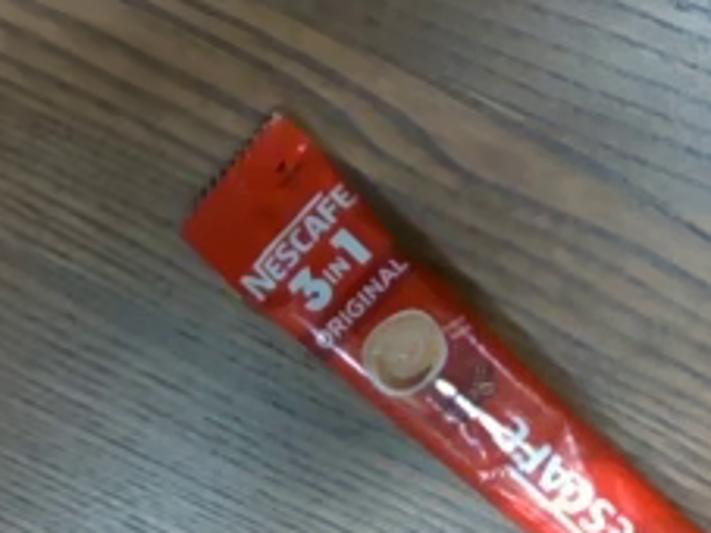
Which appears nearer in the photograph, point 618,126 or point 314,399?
point 618,126

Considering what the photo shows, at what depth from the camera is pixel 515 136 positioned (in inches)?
8.19

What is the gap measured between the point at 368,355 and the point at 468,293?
0.084 ft

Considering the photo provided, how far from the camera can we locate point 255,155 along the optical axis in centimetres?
21.2

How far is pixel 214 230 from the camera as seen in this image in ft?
0.700

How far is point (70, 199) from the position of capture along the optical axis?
8.74 inches

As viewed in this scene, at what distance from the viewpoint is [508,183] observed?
211 millimetres

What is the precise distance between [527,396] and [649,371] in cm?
2.8

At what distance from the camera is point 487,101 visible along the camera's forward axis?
207mm

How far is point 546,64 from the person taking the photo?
0.204 meters

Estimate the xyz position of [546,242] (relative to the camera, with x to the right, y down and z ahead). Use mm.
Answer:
(40, -5, 213)

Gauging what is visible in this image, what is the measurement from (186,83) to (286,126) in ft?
0.075

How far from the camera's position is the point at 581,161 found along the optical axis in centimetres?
20.8

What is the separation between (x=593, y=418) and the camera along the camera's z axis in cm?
22.2

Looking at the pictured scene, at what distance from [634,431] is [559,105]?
0.073 metres

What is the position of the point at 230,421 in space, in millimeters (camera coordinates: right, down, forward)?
(-28, 35, 232)

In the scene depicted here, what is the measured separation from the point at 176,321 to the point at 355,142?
0.186ft

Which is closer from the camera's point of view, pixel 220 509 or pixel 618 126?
pixel 618 126

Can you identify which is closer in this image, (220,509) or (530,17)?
(530,17)

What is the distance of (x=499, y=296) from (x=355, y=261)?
32 mm

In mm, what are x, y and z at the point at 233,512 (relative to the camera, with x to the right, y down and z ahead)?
(-28, 58, 238)
